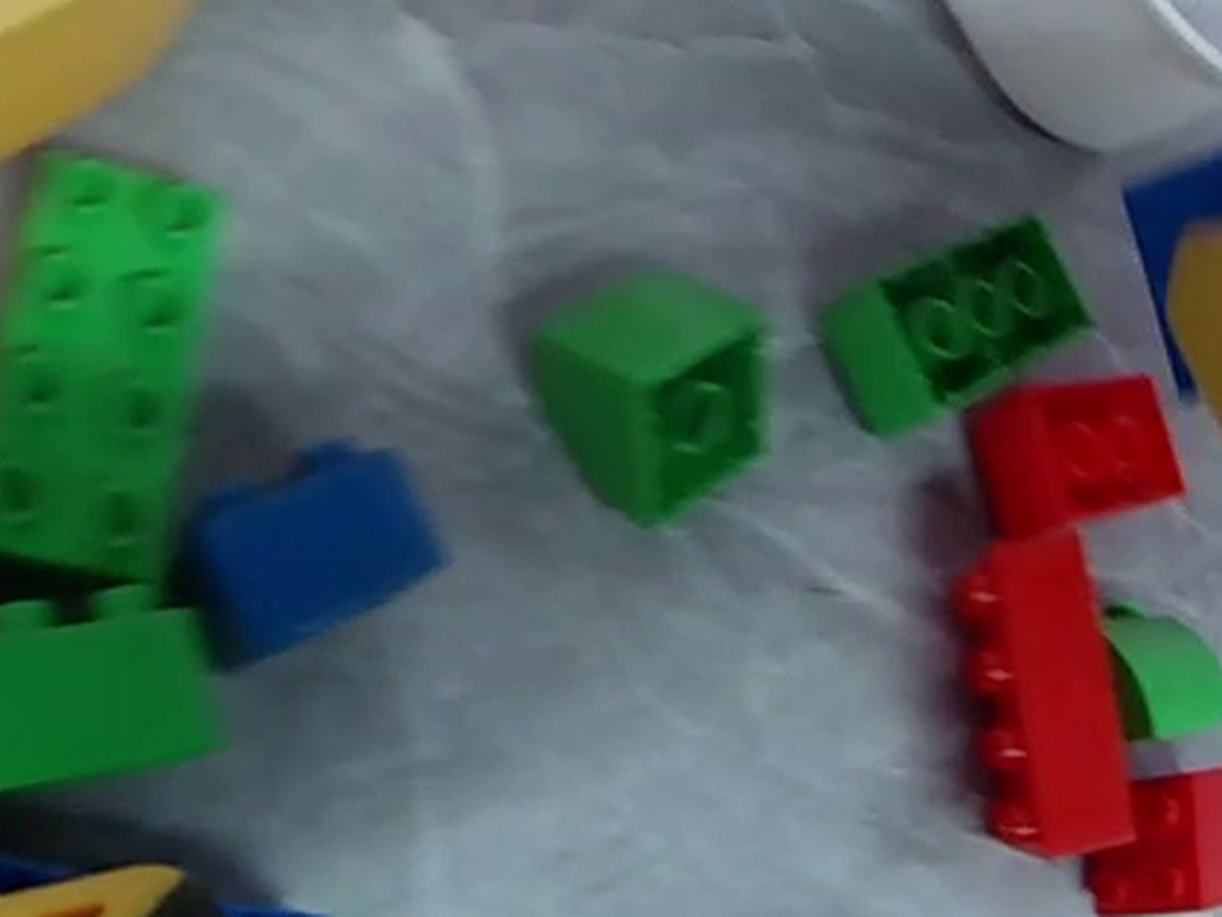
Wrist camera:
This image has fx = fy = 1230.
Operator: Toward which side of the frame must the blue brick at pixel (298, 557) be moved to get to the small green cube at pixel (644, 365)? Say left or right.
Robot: right
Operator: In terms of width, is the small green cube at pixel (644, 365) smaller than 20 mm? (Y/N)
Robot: N
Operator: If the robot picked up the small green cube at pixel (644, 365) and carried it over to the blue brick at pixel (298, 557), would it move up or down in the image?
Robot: down
